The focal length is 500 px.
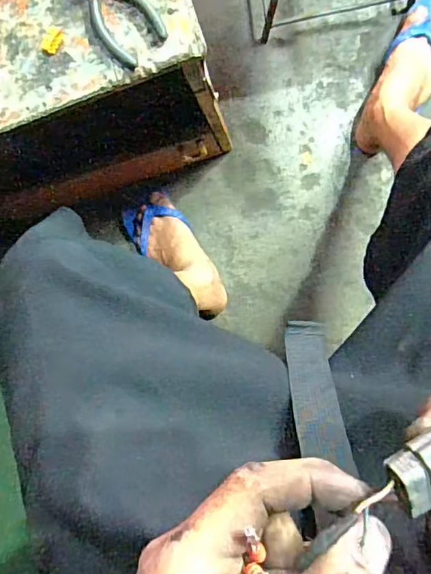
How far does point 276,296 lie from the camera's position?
3.104 ft

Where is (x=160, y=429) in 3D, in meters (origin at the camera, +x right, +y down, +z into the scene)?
(-0.040, 0.102, 0.367)

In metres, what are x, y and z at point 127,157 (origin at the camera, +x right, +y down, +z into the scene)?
(-0.145, -0.214, 0.809)

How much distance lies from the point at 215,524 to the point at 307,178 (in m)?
0.805

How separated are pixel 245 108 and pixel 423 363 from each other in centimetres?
66.4

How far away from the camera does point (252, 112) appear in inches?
35.94

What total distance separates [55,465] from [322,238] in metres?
0.686

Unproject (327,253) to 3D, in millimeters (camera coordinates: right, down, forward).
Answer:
(207, -62, 933)

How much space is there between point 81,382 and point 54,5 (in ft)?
1.126

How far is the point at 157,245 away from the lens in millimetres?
900

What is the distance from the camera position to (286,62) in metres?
0.900

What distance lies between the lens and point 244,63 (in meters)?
0.924

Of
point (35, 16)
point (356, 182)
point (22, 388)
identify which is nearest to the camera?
point (22, 388)

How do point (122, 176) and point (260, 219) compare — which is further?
point (260, 219)

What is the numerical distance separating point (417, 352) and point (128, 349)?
22.4cm

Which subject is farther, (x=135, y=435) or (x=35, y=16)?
(x=35, y=16)

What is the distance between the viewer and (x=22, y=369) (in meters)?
0.405

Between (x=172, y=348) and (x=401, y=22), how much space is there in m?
0.797

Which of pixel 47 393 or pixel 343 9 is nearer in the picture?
pixel 47 393

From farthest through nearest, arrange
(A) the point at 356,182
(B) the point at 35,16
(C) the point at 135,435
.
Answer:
(A) the point at 356,182, (B) the point at 35,16, (C) the point at 135,435

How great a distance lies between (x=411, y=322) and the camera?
404 mm

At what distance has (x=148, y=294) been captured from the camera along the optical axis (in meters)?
0.423

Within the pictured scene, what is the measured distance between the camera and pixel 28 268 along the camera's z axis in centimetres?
43.7
